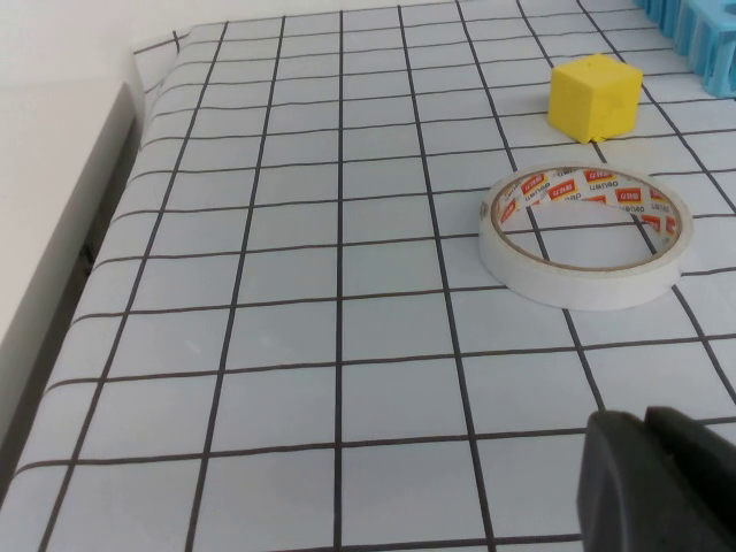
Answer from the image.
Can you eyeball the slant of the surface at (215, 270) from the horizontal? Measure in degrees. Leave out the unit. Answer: 0
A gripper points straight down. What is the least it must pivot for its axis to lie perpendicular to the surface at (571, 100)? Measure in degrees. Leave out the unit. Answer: 89
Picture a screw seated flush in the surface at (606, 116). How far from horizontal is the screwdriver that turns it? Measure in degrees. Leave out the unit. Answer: 1
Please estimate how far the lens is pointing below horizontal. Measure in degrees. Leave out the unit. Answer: 39
